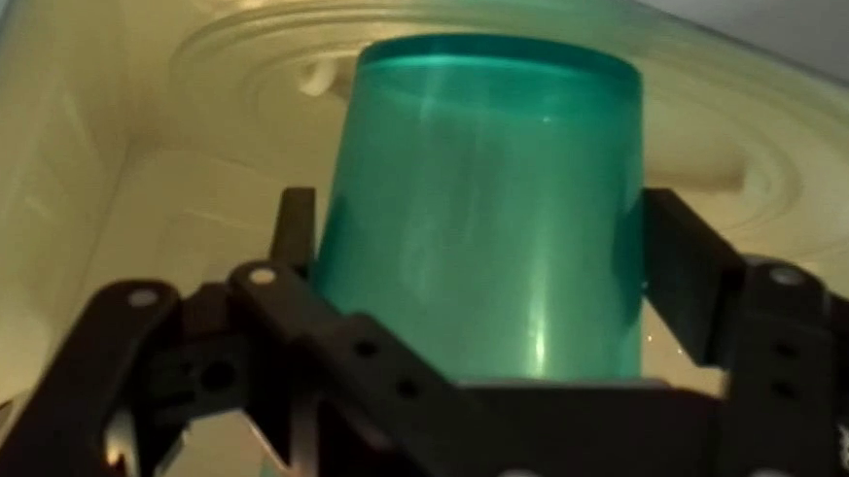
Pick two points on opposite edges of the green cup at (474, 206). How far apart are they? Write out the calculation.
True size ≈ 6.7 cm
Opposite edges: (331, 204), (640, 210)
Size in pixels = √((640 − 331)² + (210 − 204)²) = 309 px
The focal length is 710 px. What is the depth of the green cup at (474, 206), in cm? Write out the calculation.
Distance = focal length × true size ÷ size in pixels = 710 × 6.7 ÷ 309 = 15.4 cm
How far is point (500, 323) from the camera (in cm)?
13.9
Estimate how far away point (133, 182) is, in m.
0.358
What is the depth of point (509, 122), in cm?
14.7
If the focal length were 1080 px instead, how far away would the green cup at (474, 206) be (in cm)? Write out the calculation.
Distance = focal length × true size ÷ size in pixels = 1080 × 6.7 ÷ 309 = 23.4 cm
